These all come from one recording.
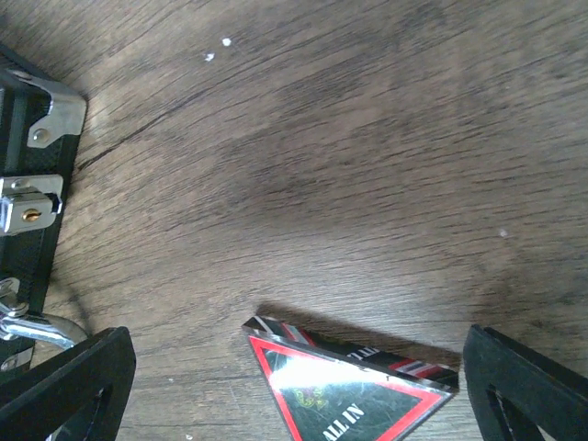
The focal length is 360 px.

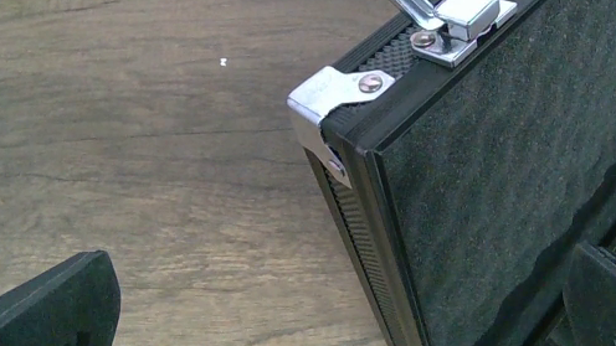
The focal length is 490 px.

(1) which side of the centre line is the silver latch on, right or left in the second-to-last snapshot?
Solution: left
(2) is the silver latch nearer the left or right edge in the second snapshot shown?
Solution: right
